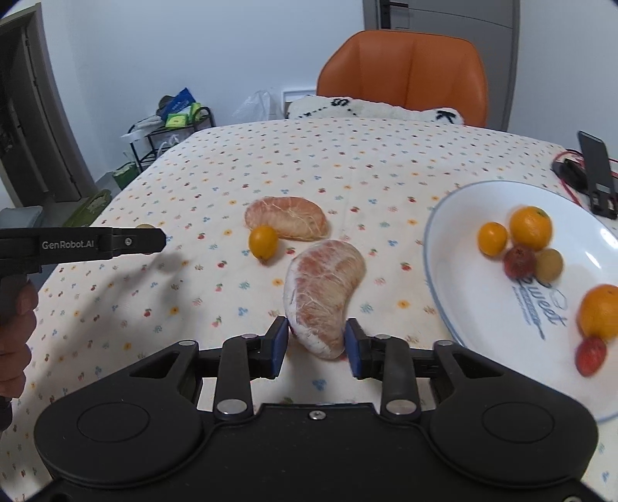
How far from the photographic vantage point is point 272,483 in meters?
0.037

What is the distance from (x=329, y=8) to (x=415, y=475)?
1.732m

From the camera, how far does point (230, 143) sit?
1.364 ft

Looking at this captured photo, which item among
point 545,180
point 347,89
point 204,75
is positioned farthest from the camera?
point 204,75

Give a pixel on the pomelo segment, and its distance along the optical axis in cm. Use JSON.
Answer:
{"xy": [322, 295], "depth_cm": 15.6}

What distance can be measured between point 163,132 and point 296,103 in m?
1.312

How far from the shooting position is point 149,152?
1.836m

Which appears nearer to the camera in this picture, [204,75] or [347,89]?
[347,89]

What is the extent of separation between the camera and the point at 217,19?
1.197 meters

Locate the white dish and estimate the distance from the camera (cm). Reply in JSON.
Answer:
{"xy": [463, 309], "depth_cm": 16.2}

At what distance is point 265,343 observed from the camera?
104mm

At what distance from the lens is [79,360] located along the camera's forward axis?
0.526ft

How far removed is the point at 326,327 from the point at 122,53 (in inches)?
92.49

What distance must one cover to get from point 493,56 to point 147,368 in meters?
1.847

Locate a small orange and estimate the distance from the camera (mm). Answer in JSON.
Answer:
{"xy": [264, 241], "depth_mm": 212}

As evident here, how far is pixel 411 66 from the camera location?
63.0 centimetres

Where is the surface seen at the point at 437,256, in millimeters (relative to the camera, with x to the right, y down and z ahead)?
(73, 1, 165)

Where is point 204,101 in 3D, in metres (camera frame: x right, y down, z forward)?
(-0.746, -1.012, 1.603)

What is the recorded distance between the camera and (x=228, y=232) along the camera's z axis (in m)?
0.251

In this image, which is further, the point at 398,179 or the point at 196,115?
the point at 196,115
